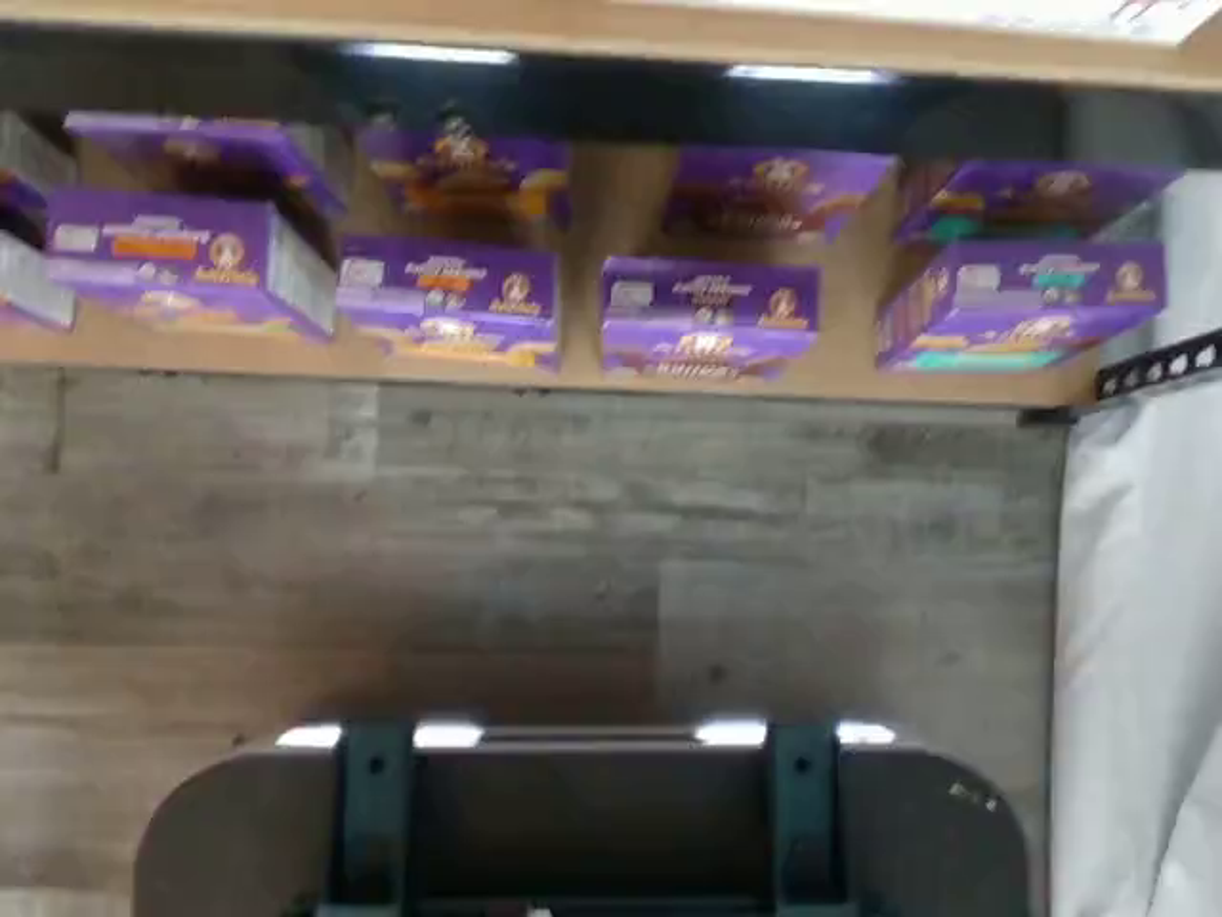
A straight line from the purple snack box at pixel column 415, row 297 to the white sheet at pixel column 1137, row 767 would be 28 inches long.
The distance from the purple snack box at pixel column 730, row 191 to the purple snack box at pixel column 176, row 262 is 15 inches.
